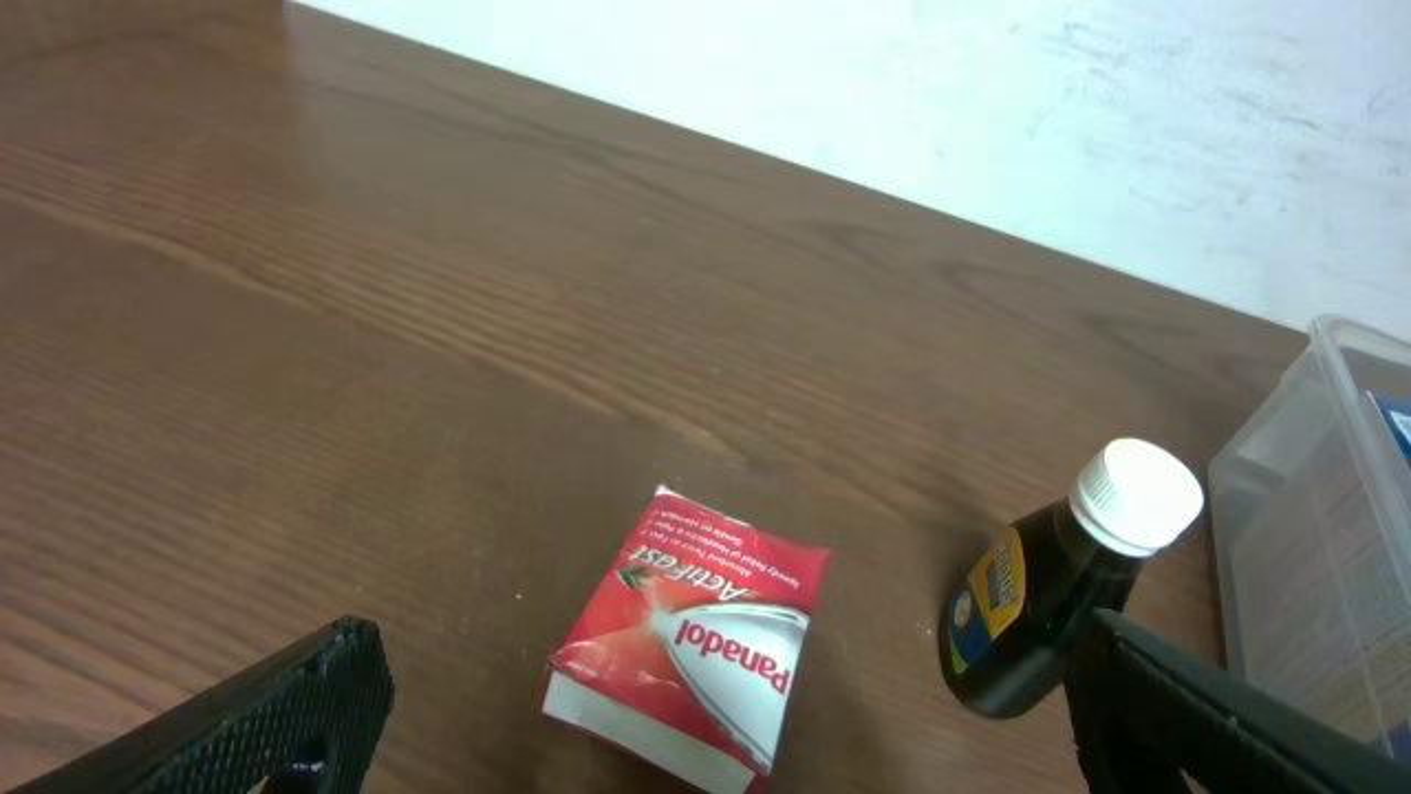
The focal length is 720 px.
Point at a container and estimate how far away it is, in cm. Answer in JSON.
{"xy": [1310, 473], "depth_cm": 30.0}
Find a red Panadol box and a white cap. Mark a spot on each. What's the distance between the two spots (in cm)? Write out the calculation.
Red Panadol box: pixel (673, 662), depth ≈ 21.7 cm
White cap: pixel (1138, 497), depth ≈ 20.3 cm
Offset across the image ≈ 14.3 cm
Depth offset = 21.7 - 20.3 = 1.4 cm
Total distance = sqrt(offset across the image^2 + depth offset^2) = sqrt(14.3^2 + 1.4^2) = 14.4 cm
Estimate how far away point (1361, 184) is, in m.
0.499
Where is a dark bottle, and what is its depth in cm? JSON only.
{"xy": [1061, 570], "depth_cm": 22.1}
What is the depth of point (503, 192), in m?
0.465
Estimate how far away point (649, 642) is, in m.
0.221
